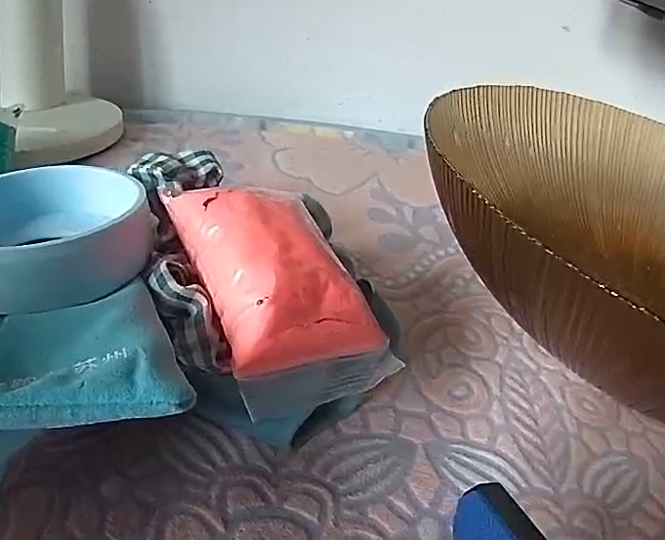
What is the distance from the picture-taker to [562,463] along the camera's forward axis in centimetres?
20.3

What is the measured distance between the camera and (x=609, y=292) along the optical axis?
0.552ft

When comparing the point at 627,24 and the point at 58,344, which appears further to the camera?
the point at 627,24

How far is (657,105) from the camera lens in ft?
1.548

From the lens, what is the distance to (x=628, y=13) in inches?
16.97

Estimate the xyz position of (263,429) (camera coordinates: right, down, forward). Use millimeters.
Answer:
(-22, 51, 190)

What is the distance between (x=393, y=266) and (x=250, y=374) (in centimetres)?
16.2

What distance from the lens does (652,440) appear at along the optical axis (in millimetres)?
219

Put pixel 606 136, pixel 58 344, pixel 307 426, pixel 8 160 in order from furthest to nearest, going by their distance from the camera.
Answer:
1. pixel 606 136
2. pixel 8 160
3. pixel 307 426
4. pixel 58 344

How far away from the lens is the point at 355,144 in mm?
422

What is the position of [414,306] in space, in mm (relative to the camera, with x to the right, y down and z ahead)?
(37, 16, 269)

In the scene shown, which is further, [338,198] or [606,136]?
[606,136]

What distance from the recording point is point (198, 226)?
0.164 meters

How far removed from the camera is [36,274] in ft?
0.461

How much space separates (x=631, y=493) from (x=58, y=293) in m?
0.207

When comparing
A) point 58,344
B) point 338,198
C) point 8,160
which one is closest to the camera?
point 58,344

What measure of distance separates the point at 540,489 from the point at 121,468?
0.142m

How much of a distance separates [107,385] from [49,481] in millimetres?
83

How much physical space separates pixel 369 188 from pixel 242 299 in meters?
0.213

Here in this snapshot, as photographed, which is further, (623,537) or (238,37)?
(238,37)

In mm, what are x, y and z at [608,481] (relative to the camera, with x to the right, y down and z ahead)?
(107, 74, 199)

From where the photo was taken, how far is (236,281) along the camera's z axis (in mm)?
155

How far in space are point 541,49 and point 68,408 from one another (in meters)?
0.463
